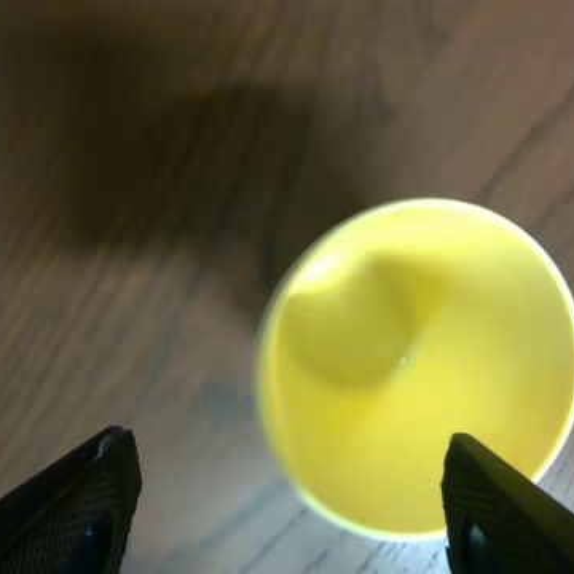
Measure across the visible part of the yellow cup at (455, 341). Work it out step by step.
True size ≈ 7.5 cm
Edges: (273, 449), (562, 279)
Size in the image = √((562 - 273)² + (449 - 279)²) = 335 px
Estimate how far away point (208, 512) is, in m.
0.198
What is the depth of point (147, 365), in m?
0.193
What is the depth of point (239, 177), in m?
0.192
